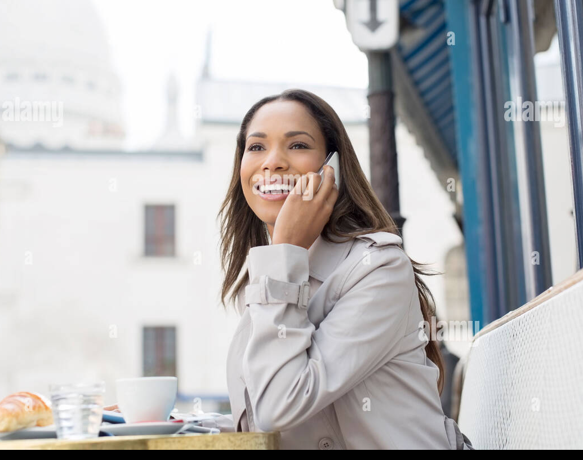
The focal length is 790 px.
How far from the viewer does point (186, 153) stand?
64.6 ft

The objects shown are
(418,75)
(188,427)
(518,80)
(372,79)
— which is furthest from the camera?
(418,75)

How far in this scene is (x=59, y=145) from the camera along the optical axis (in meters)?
20.2

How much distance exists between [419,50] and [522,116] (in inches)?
130

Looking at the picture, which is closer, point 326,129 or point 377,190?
point 326,129

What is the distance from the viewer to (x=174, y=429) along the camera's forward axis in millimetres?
1239

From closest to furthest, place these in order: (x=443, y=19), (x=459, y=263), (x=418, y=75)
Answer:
(x=443, y=19) < (x=418, y=75) < (x=459, y=263)

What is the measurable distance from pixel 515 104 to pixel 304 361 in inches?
86.1

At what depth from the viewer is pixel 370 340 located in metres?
1.35

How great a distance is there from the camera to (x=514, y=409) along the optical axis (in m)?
1.41

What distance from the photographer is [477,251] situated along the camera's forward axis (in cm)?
408

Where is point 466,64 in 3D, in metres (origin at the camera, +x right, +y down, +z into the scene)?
(0.95, -0.90, 4.27)

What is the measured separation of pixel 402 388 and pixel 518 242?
2.26 metres

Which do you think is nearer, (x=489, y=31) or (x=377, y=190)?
(x=377, y=190)

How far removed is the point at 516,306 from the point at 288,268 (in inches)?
94.2

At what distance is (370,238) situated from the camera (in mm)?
1534

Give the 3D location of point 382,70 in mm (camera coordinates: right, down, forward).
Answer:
(399, -701, 3456)

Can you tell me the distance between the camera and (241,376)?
1511mm

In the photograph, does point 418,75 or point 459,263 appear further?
point 459,263

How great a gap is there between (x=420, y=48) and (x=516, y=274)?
2.90 m

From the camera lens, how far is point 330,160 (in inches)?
68.1

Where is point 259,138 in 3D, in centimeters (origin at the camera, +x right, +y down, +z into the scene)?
(-7, -21, 179)

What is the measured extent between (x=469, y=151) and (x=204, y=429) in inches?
124
